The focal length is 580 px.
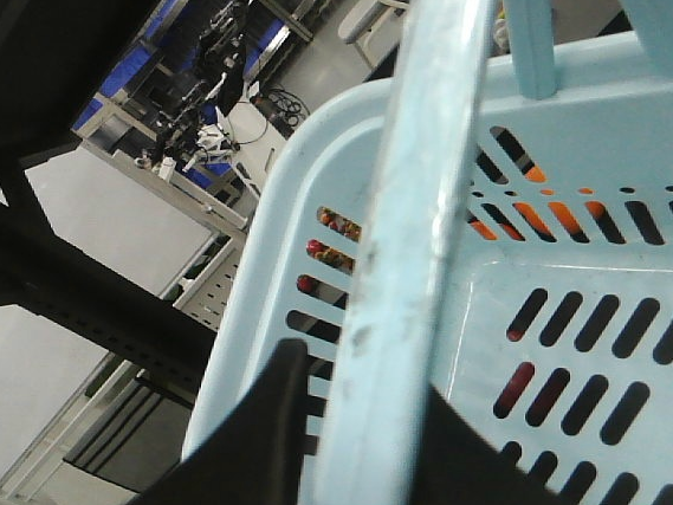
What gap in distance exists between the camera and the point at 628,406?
27.6 centimetres

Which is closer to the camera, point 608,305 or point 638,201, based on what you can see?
point 638,201

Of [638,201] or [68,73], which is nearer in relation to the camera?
[638,201]

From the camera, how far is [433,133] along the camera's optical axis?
0.300ft

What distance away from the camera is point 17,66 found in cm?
82.7

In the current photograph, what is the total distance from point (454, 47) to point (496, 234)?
0.24 m

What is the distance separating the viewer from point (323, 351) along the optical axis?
11.76 inches

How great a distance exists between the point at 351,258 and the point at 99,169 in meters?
1.25

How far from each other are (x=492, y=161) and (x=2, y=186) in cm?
76.8

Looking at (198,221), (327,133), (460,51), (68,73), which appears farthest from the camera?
(198,221)

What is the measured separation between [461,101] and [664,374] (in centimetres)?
23.4

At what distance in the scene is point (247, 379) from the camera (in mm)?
241

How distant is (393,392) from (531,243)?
10.45 inches

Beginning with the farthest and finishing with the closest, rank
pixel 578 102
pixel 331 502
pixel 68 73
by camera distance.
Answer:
pixel 68 73, pixel 578 102, pixel 331 502

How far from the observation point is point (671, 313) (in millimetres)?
276

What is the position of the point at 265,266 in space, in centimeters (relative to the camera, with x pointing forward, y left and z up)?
(24.5, 3.0, -0.6)

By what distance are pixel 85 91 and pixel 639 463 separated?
3.406 feet

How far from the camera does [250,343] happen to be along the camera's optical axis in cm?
24.1

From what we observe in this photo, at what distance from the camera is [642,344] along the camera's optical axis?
28.0 cm

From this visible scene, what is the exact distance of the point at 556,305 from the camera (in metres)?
0.31

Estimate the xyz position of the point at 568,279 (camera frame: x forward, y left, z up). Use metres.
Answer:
(0.312, -0.123, -0.014)

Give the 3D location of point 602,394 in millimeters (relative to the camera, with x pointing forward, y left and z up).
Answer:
(286, -128, -68)
